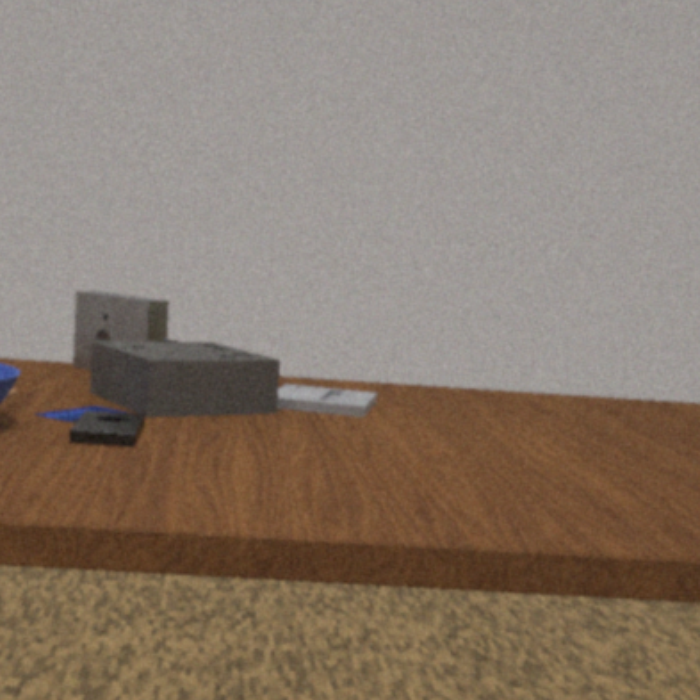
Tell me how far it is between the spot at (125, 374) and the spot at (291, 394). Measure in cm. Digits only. 19.7
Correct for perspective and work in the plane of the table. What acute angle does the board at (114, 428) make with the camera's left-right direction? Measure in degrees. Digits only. 85
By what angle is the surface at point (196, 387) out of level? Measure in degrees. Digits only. 90
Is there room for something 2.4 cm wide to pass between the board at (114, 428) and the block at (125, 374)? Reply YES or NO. YES
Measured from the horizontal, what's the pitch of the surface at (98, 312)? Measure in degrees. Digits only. 89
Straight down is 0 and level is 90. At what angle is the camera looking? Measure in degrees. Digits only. 84
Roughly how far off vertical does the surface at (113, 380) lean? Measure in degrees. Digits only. 0
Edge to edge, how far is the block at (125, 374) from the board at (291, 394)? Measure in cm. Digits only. 1.0
